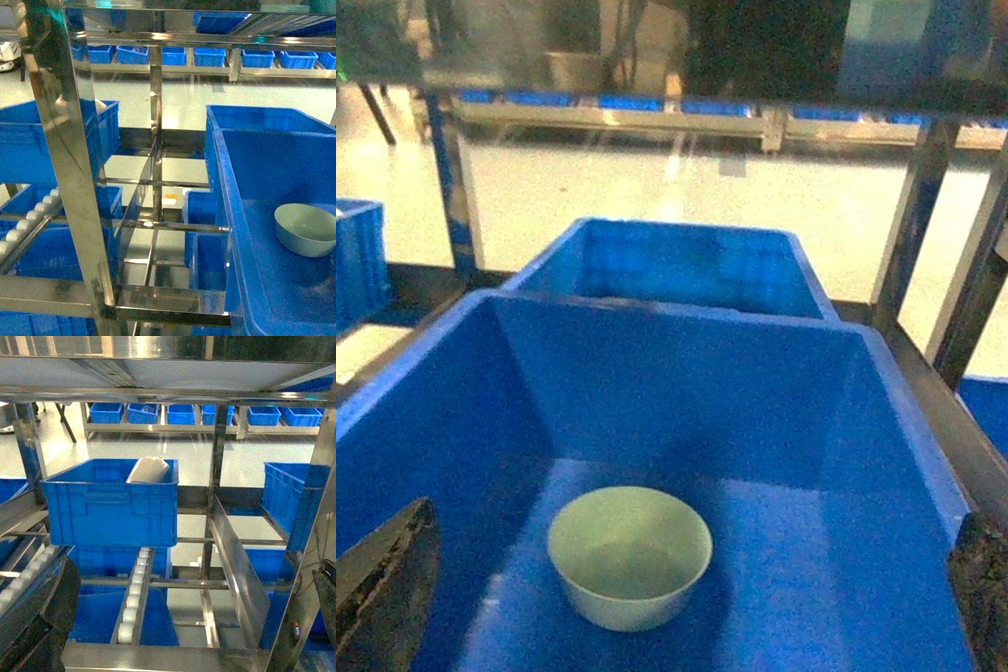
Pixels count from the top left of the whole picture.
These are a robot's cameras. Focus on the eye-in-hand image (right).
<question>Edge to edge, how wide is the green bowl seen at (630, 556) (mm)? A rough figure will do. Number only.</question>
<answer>118</answer>
